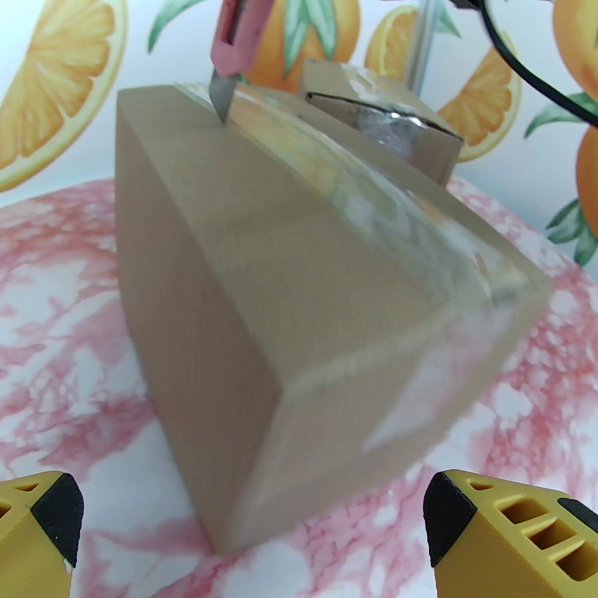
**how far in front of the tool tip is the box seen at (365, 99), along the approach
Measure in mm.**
approx. 243 millimetres

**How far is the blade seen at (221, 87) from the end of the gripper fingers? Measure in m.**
approx. 0.157 metres

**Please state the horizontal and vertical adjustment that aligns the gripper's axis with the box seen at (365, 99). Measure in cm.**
right 10.3 centimetres / up 10.1 centimetres

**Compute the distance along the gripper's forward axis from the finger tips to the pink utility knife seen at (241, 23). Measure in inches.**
approx. 4.0 inches

